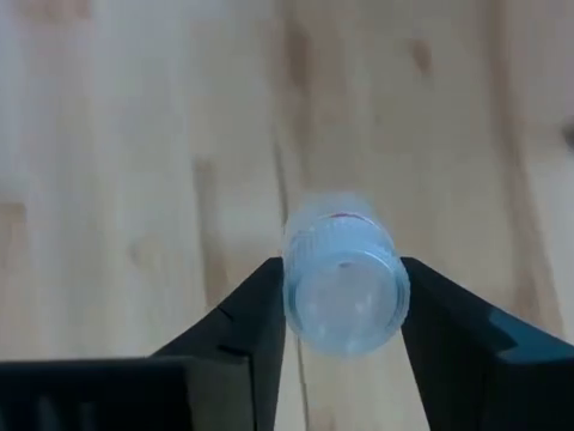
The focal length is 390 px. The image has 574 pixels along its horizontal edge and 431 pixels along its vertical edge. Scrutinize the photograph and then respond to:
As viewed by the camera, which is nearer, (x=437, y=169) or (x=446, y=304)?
(x=446, y=304)

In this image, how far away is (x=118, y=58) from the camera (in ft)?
0.69

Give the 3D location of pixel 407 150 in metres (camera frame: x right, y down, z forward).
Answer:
(0.064, -0.035, 0.204)

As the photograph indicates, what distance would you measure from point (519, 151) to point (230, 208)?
0.16 m

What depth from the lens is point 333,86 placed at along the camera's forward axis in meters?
0.21

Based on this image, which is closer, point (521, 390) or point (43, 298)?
point (521, 390)

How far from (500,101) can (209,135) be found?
0.16 m

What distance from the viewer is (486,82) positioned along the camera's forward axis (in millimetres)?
203

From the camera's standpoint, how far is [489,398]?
59mm

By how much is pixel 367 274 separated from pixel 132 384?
0.209ft

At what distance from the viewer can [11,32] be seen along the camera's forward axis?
0.21 metres

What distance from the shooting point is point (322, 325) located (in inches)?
3.75

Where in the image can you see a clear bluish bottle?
[341, 287]

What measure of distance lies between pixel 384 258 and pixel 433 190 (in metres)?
0.13

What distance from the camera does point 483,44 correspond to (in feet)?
0.67

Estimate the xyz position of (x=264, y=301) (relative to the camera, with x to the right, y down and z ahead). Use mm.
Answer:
(-4, 17, 79)

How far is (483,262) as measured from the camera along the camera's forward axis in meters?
0.20

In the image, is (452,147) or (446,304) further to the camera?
(452,147)
